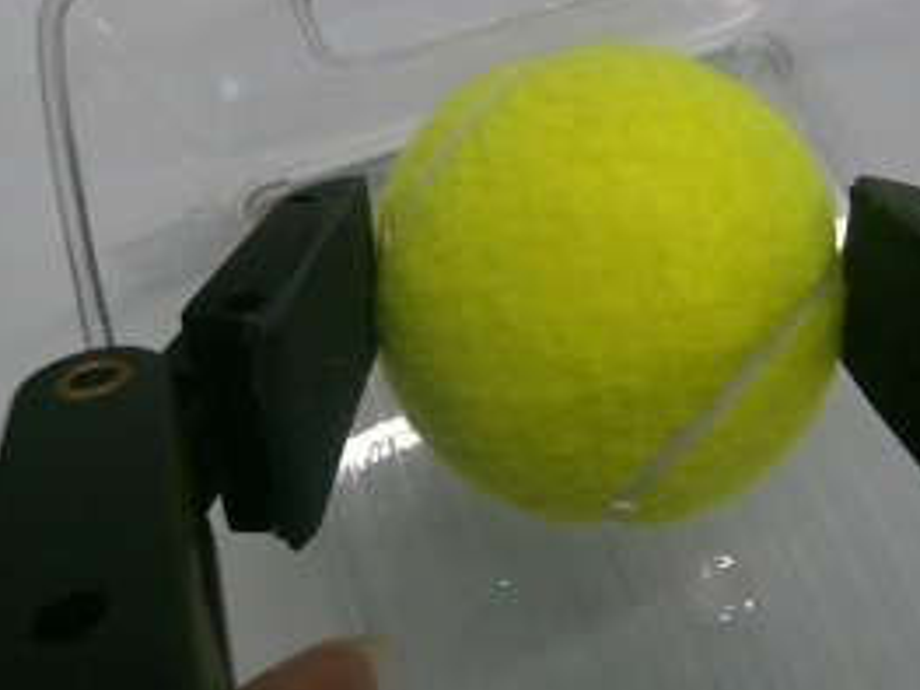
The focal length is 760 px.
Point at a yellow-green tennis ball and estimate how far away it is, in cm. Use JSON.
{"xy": [613, 285], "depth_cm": 8.5}
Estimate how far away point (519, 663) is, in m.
0.152
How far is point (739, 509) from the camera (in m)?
0.165
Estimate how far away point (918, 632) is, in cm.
15.9
